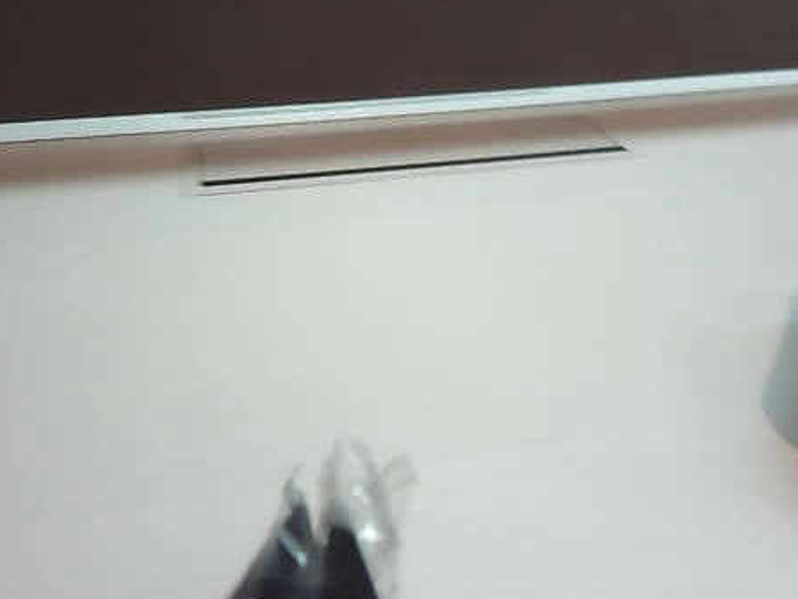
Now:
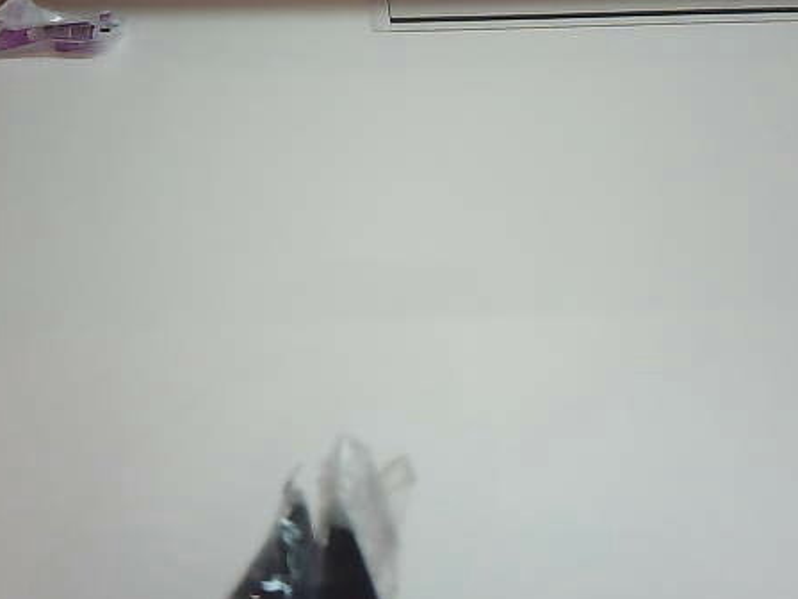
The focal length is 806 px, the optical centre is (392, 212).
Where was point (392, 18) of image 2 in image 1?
[206, 182]
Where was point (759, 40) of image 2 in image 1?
[534, 182]
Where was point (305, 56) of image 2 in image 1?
[118, 227]
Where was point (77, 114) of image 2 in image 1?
out of view
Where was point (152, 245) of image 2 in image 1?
out of view
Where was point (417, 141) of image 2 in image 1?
[229, 307]
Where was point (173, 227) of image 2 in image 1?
out of view
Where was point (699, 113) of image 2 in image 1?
[484, 256]
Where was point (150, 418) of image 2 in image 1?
out of view
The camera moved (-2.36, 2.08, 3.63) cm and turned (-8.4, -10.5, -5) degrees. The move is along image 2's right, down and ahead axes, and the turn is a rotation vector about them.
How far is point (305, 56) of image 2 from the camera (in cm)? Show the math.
In image 1: (118, 227)
Lens distortion: small
Corrected for the turn = (118, 227) rotated by (8.4, 10.5, 5) degrees = (278, 93)
Shift in y = 93 - 56 = 37 px
Pixels from centre = 93 - 212 = -119 px
Depth = (focal length · move down - pixels from centre · move ahead) / shift = (806 · 2.08 - (-119) · 3.63) / 37 = (1676.48 - (-431.97)) / 37 = 2108.45 / 37 = 57.0 cm
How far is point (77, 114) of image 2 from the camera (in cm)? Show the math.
In image 1: out of view, so can't triangulate
Estimated depth ≈ 48.9 cm
